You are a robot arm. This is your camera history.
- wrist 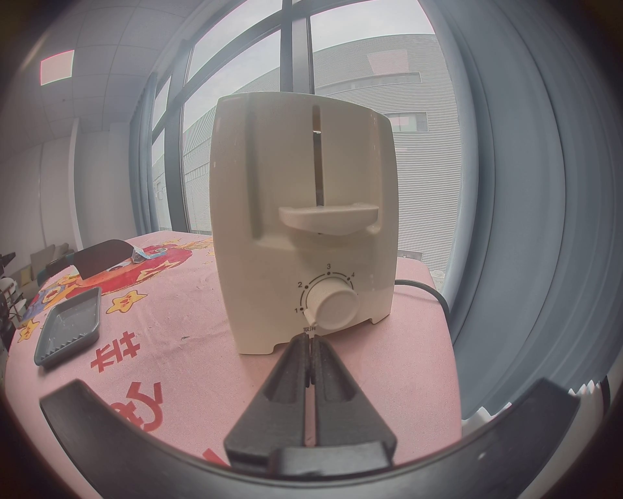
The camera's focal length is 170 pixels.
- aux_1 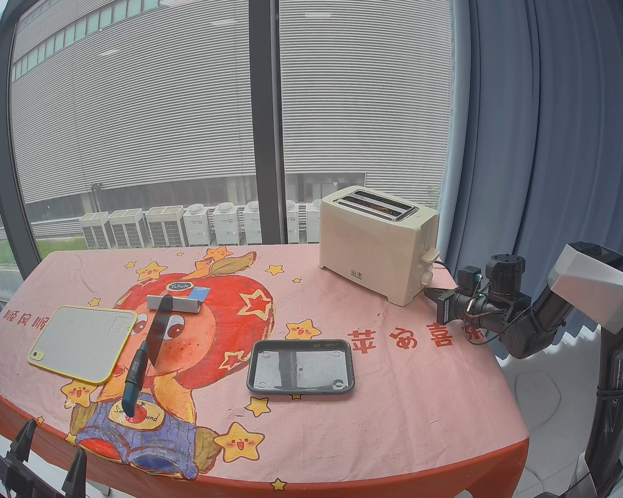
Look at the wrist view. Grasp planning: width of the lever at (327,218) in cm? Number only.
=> 1.2
